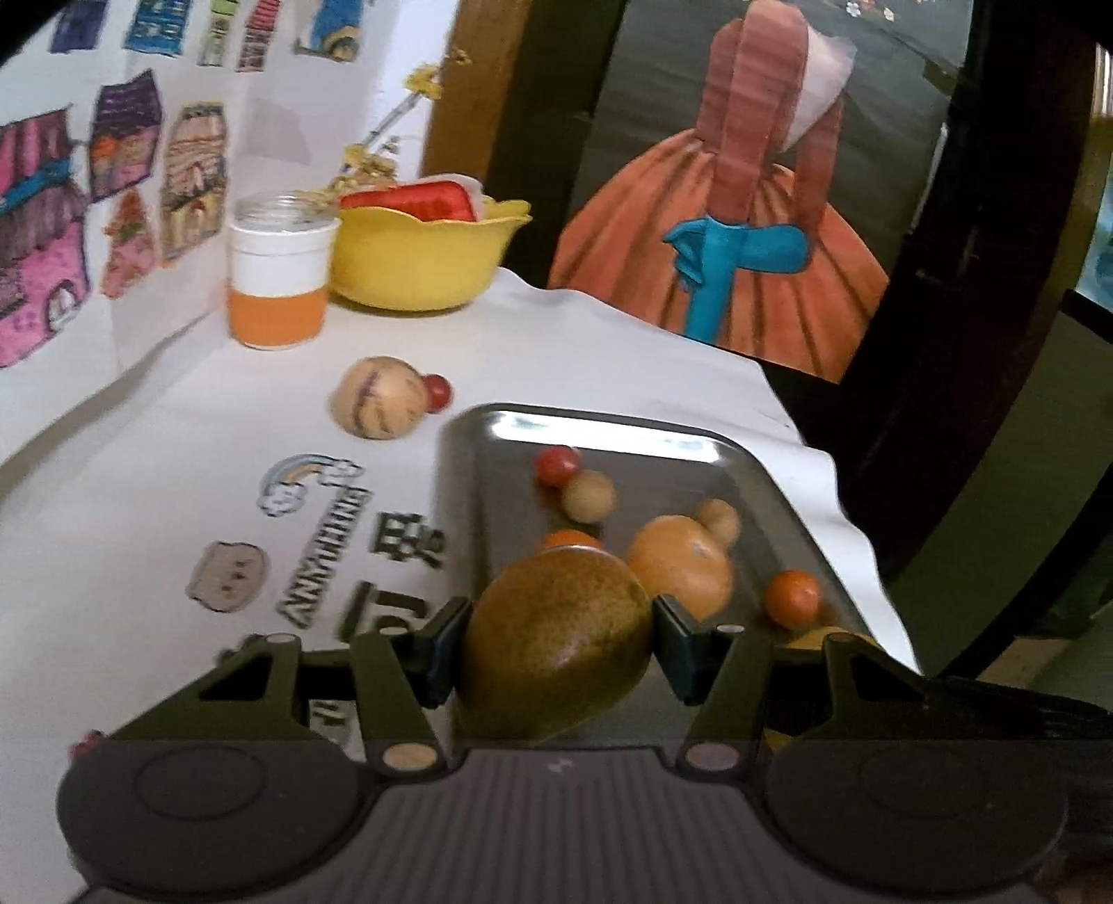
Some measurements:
Could you tell me whether the green-brown mango would fit into a gap 3 centimeters wide? No
Say which is nearer to the lens: the yellow bowl or the striped tan fruit. Answer in a sentence. Pretty sure it's the striped tan fruit.
Tell me how far it is between the red berry at pixel column 437, row 390 and the steel tray at pixel column 626, row 428. In centimeters, please. Tell me briefly. Roughly 12.1 centimeters.
How long would a straight line from the orange-and-white jar at pixel column 281, row 272 to the green-brown mango at pixel column 556, row 639 be (centimeters)? Tell me briefly. Approximately 31.7 centimeters.
